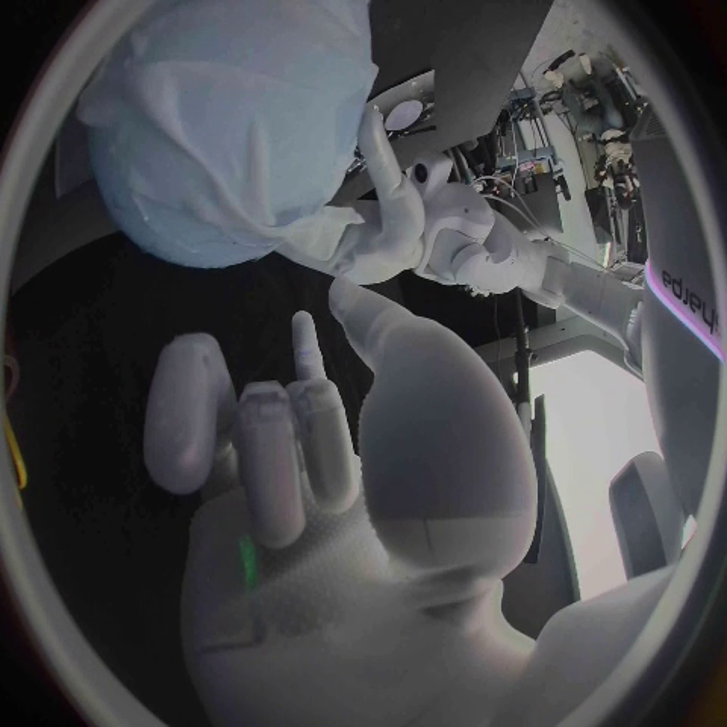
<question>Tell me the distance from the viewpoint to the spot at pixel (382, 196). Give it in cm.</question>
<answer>15.8cm</answer>
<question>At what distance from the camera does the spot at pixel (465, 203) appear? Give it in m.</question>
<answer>0.188m</answer>
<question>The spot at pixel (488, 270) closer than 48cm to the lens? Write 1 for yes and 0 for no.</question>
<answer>1</answer>
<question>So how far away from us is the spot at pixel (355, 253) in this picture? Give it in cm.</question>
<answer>21.8cm</answer>
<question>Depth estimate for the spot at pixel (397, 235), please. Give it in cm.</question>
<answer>19.4cm</answer>
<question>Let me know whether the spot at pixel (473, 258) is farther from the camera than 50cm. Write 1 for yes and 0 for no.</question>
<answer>0</answer>
